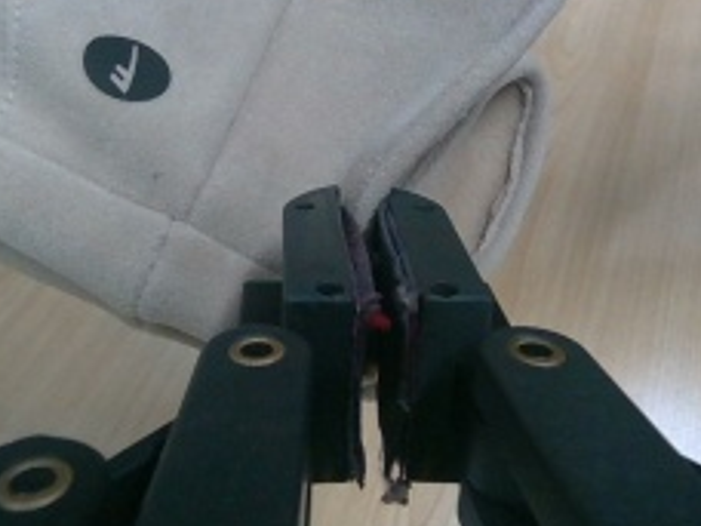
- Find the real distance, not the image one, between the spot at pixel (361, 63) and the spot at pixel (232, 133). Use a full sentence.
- Measured point to point, the spot at pixel (361, 63) and the spot at pixel (232, 133) are 3.6 centimetres apart.
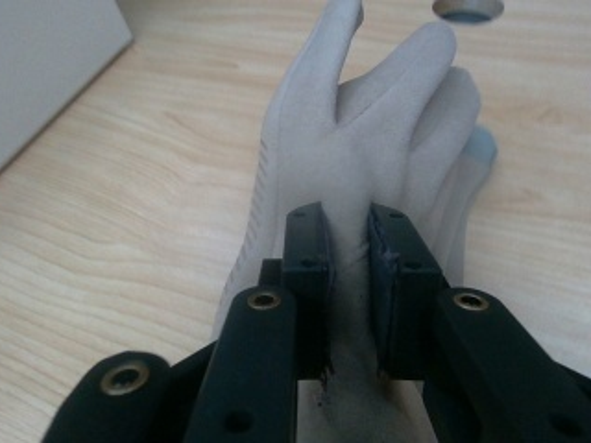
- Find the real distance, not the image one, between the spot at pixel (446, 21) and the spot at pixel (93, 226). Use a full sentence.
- Measured point to point, the spot at pixel (446, 21) and the spot at pixel (93, 226) are 27.1 centimetres apart.
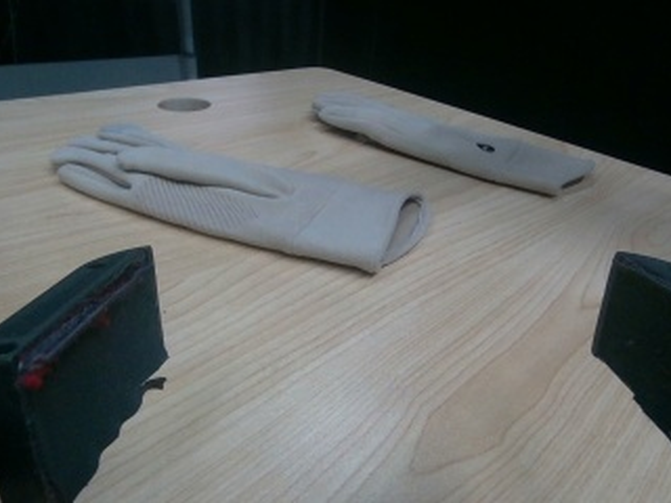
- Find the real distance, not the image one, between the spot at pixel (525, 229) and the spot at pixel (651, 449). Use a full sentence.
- Measured point to point, the spot at pixel (525, 229) and the spot at pixel (651, 449) are 15.0 centimetres apart.
